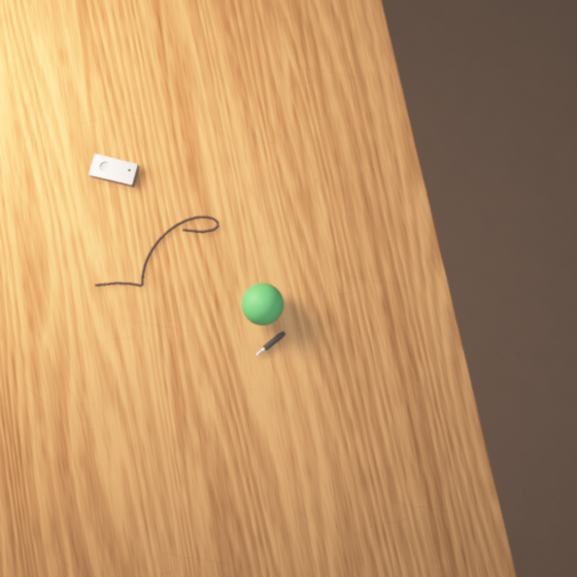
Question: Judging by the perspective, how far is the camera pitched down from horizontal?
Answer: 83°

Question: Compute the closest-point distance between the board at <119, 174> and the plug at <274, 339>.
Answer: 0.286 meters

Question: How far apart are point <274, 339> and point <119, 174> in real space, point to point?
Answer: 0.314 meters

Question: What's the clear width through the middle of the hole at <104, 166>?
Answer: 0.016 meters

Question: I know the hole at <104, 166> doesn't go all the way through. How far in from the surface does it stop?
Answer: 0.004 meters

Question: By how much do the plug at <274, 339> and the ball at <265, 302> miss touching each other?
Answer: 0.021 meters

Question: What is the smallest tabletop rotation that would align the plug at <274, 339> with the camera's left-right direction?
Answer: 38°

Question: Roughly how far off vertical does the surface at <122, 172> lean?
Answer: 90°

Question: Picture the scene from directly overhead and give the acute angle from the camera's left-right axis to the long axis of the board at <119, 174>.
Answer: 13°

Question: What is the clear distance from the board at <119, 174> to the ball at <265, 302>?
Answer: 0.219 meters

